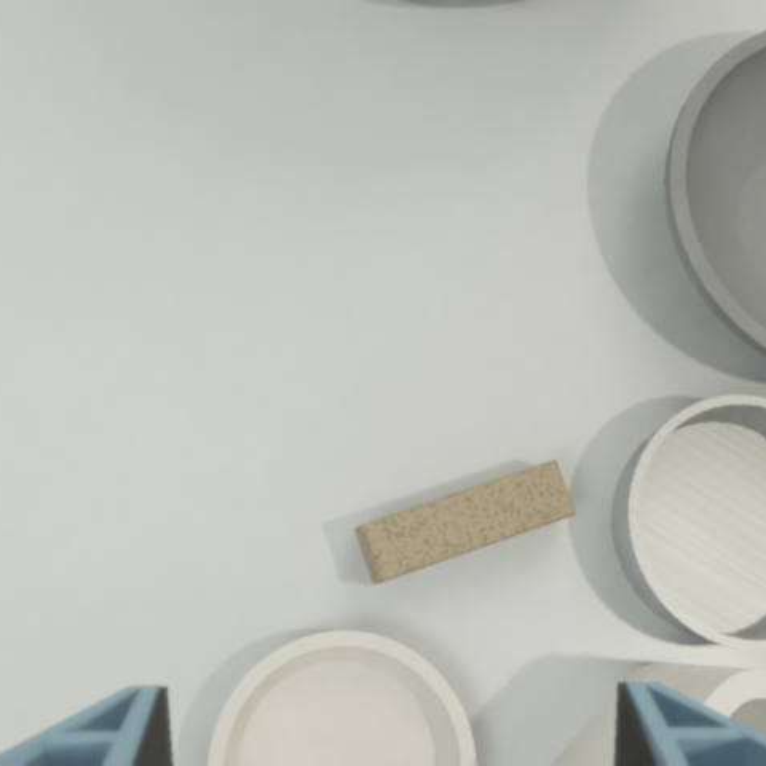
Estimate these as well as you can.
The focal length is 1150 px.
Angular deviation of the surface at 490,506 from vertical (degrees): 90°
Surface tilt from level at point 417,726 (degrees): 0°
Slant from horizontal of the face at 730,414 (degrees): 83°
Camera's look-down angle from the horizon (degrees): 75°
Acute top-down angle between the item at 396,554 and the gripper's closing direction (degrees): 19°
